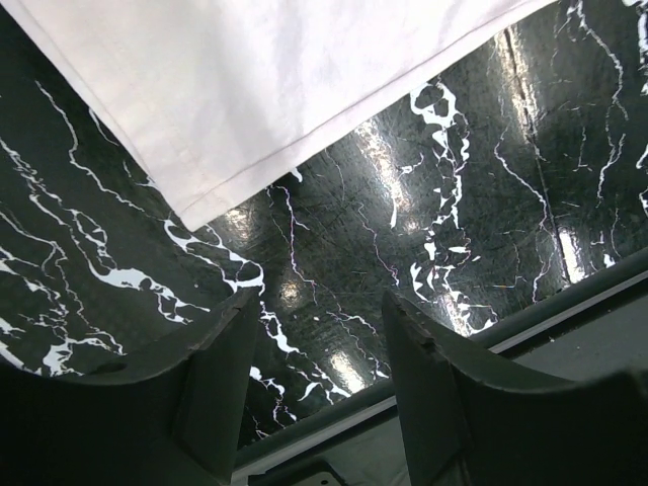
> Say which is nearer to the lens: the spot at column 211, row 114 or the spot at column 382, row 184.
The spot at column 211, row 114, it seems.
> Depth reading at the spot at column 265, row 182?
I'd estimate 0.230 m.
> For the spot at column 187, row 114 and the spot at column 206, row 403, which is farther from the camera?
The more distant is the spot at column 187, row 114.
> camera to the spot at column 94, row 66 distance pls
0.198 m, roughly.
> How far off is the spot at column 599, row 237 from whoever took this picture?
The depth is 0.286 m.
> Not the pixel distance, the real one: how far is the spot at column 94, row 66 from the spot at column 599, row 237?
Roughly 0.341 m.
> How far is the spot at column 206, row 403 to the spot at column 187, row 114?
That's roughly 0.172 m.
